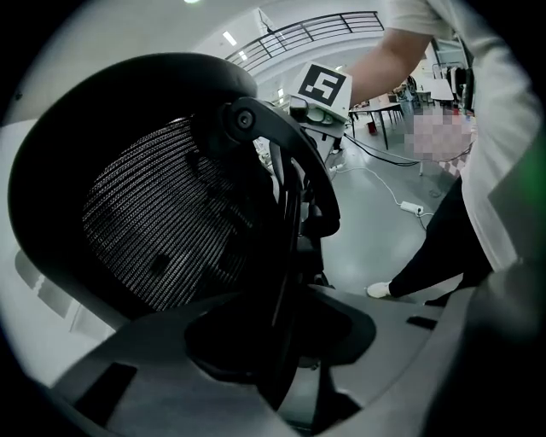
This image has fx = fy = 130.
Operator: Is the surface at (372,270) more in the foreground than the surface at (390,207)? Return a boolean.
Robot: True
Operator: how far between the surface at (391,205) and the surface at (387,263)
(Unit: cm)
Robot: 62.1 cm.
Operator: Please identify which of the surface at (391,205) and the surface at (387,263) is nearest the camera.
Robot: The surface at (387,263).
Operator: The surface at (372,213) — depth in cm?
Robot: 108.3 cm.
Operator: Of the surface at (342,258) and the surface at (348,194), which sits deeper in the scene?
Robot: The surface at (348,194).
